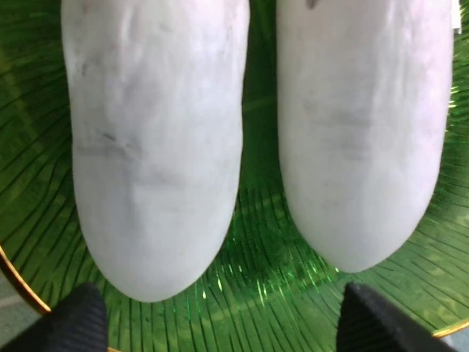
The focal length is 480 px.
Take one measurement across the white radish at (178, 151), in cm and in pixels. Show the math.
True size ~ 4.9 cm
Endpoints: (72, 151), (240, 151)
Size in pixels = 240 - 72 = 168 px
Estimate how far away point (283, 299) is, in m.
0.203
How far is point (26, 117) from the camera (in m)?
0.162
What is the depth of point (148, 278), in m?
0.150
